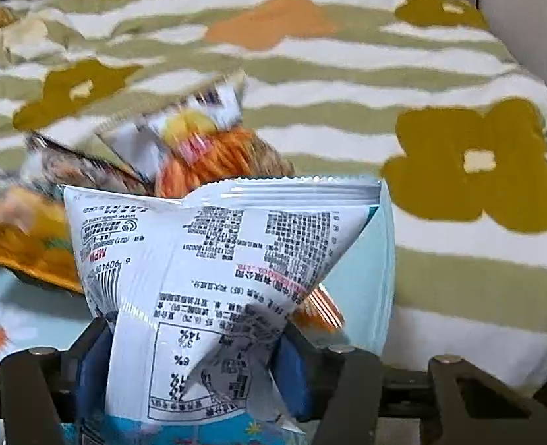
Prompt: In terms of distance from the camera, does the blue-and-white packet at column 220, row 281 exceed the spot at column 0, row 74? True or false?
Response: False.

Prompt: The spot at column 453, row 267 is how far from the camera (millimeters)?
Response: 527

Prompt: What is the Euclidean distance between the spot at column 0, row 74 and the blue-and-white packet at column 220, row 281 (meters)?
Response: 1.018

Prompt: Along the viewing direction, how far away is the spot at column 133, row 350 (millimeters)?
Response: 111

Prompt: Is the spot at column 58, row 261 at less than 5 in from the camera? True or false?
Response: False.

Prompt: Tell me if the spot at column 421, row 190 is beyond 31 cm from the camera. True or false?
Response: True.

